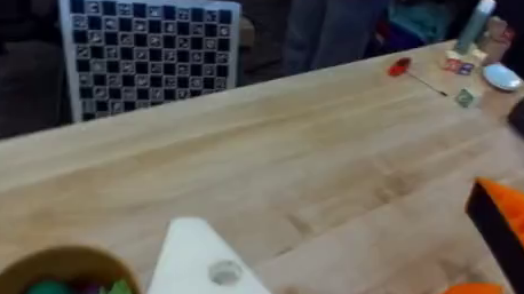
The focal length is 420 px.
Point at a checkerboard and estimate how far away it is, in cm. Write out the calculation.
Location: (149, 49)
Endpoints: (65, 55), (239, 33)
Size in the image = sqrt((239 - 65)**2 + (55 - 33)**2) = 175 px
Physical size ~ 65.2 cm
Depth = focal length * physical size / size in the image = 420 * 65.2 / 175 = 156.5 cm
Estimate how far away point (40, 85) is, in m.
1.869
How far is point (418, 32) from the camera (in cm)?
181.8
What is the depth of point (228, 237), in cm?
54.5
